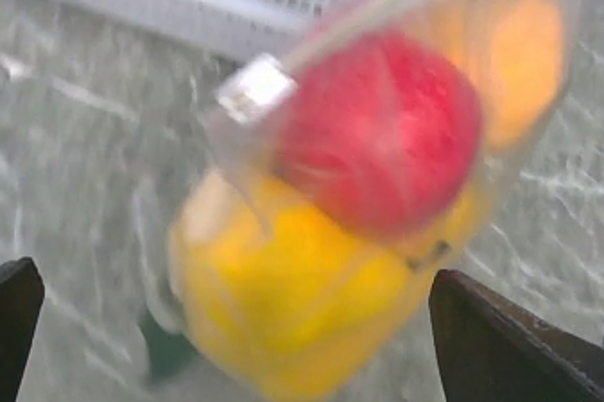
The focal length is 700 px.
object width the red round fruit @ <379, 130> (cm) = 7.0
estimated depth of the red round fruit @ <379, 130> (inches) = 9.3
